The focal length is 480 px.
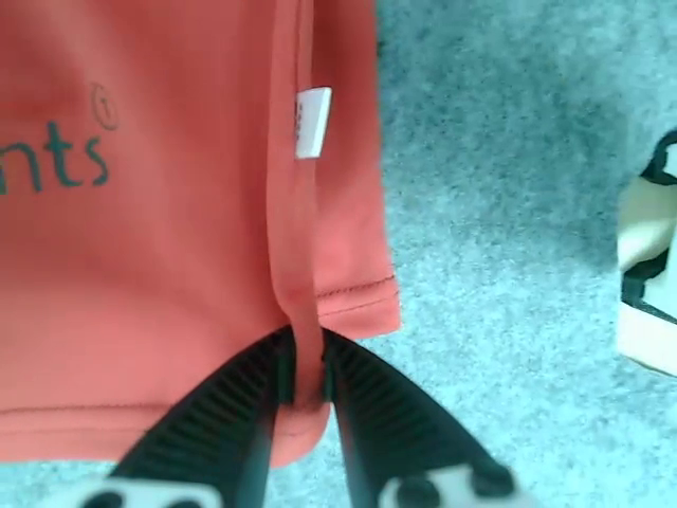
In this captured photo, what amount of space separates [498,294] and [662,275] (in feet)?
0.224

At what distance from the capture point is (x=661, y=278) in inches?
7.55

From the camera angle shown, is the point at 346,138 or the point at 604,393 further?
the point at 604,393

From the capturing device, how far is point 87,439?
143 mm

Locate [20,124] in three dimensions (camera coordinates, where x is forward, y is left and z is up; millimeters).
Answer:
(119, 79, 32)

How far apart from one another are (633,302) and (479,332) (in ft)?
0.220

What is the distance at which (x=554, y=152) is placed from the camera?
0.167m

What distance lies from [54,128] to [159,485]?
92mm

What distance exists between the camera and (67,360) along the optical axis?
0.136 meters

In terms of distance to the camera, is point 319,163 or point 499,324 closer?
point 319,163

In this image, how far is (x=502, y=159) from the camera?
0.538ft

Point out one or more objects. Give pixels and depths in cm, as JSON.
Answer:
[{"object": "small white tag", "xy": [312, 109], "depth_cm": 12.0}]

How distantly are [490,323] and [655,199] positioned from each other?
0.251 ft

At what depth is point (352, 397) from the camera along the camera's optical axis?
0.337ft

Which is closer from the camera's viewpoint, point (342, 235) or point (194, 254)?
point (194, 254)

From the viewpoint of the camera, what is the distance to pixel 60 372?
0.137 meters

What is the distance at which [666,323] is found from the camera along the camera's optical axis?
202 mm

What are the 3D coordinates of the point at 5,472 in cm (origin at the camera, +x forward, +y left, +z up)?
(16.5, 11.5, -7.6)
